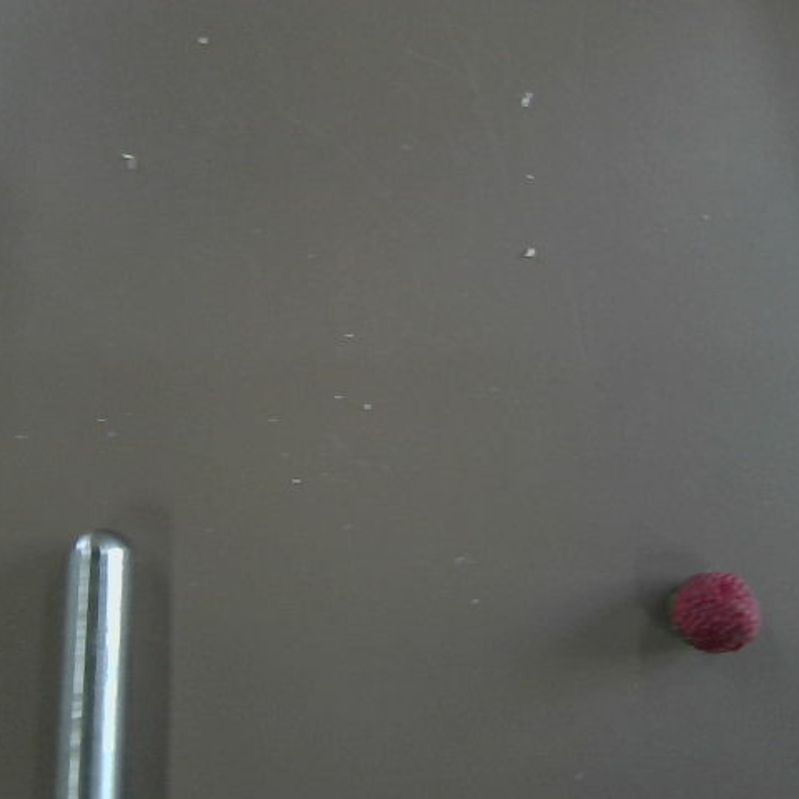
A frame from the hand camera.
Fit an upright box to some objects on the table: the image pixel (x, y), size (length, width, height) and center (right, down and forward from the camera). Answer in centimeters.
dark red ball: [713, 611]; [3.1, 2.8, 2.4]; [12.2, 8.3, 30.6] cm

